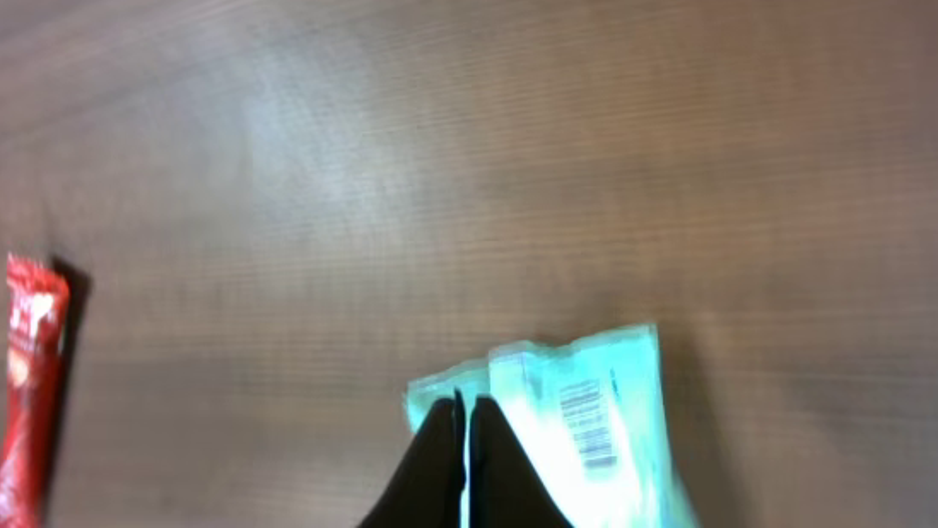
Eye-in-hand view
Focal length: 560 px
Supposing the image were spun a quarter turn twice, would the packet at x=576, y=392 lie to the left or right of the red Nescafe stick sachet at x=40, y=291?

Left

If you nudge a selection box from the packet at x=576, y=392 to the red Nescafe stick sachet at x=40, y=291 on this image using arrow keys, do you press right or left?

Left

